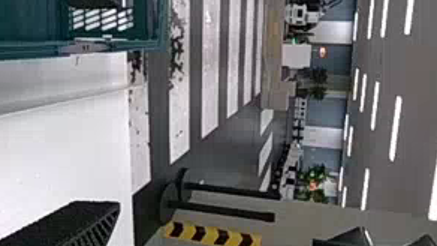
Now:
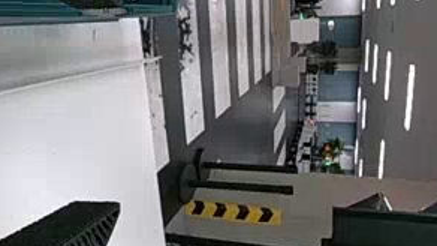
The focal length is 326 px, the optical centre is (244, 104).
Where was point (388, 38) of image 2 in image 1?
[376, 69]
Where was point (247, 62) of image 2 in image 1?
[237, 84]
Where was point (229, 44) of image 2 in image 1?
[220, 65]
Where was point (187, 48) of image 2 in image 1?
[178, 67]
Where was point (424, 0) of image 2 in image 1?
[412, 35]
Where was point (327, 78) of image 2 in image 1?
[315, 103]
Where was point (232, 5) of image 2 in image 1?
[226, 27]
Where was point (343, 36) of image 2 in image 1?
[333, 64]
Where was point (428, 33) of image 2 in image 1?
[416, 68]
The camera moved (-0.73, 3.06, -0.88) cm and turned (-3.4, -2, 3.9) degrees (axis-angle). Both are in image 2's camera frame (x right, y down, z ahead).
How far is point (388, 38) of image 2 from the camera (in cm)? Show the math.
Same point in image 1: (376, 69)
Lens distortion: small
With the camera's turn undone = (376, 69) rotated by (3.4, 2, -3.9) degrees = (387, 39)
Disparity in x = 387 - 388 = -1 px, too small to triangulate
Estimated depth ≈ 833.7 cm
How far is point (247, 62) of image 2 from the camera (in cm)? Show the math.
Same point in image 1: (237, 84)
Lens distortion: small
With the camera's turn undone = (237, 84) rotated by (3.4, 2, -3.9) degrees = (246, 65)
Disparity in y = 65 - 62 = 3 px, too small to triangulate
Estimated depth ≈ 469.2 cm
